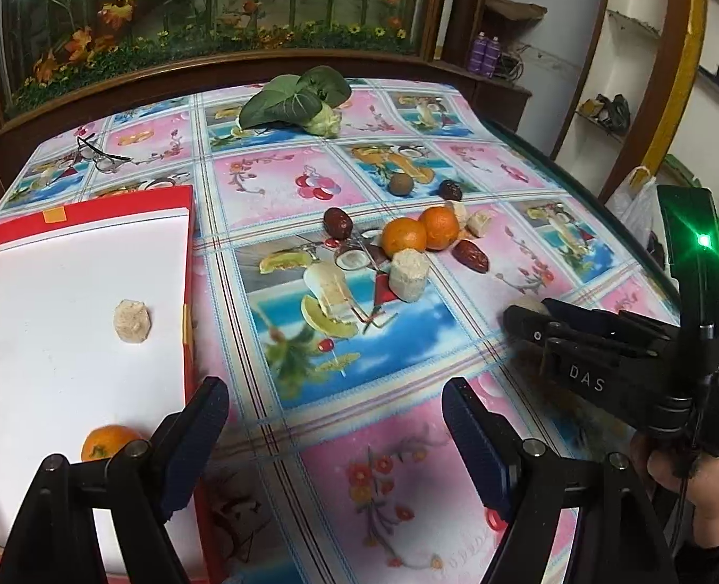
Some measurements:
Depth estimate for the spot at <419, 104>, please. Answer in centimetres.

45.7 centimeters

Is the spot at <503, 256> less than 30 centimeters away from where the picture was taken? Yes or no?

yes

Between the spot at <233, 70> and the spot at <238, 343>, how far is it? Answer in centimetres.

108.7 centimeters

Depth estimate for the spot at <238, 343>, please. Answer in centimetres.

16.6 centimeters

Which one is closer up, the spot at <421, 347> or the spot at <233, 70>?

the spot at <421, 347>

